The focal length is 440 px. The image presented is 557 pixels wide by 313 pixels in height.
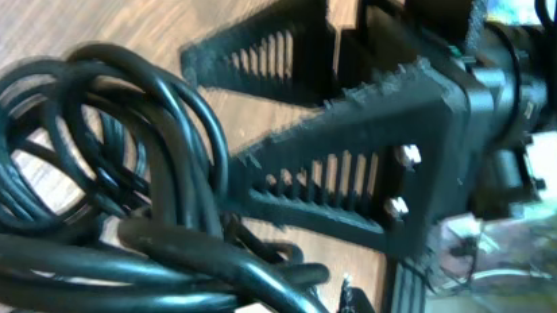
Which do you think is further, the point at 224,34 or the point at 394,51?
the point at 224,34

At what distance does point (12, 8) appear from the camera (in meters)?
0.330

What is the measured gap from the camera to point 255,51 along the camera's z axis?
21.7 cm

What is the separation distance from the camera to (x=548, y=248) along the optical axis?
140.8 centimetres

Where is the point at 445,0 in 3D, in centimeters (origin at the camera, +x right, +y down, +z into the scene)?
(6.5, -6.0, 16.2)

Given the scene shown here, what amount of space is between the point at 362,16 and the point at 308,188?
0.108 metres

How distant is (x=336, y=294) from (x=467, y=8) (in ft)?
1.126

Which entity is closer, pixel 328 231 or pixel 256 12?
pixel 328 231

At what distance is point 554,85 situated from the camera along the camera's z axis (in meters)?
0.177

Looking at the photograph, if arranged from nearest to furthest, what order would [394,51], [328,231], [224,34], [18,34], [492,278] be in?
1. [328,231]
2. [394,51]
3. [224,34]
4. [18,34]
5. [492,278]

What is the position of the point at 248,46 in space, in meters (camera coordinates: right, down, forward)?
(-0.013, -0.053, 0.215)

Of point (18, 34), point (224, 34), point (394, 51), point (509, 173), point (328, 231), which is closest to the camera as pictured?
point (328, 231)

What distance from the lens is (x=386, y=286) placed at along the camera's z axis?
478mm

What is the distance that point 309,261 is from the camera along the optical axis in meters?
0.428

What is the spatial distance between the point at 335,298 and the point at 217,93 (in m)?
0.230

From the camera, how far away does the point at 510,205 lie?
0.426 m

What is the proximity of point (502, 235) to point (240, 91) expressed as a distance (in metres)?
1.637

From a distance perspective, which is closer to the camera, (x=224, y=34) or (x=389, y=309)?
(x=224, y=34)

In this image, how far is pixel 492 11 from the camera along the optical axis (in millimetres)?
898

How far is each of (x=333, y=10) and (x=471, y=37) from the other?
0.449 m

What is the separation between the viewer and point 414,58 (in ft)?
0.499

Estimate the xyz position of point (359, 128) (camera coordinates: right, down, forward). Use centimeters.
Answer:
(2.4, -0.8, 12.7)

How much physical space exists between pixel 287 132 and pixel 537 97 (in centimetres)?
12.2
